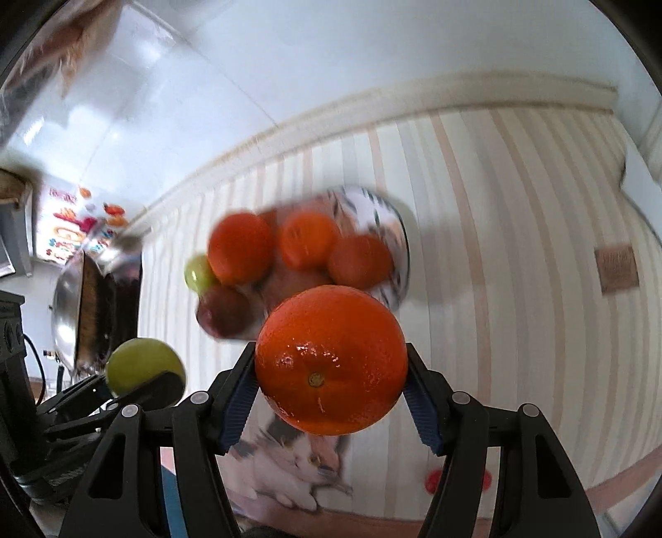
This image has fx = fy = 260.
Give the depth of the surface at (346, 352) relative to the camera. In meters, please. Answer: 0.083 m
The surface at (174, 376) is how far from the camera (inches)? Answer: 5.1 in
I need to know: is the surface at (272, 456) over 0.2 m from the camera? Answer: Yes
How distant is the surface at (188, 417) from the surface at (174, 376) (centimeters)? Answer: 8.4 cm
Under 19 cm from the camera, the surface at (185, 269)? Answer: No
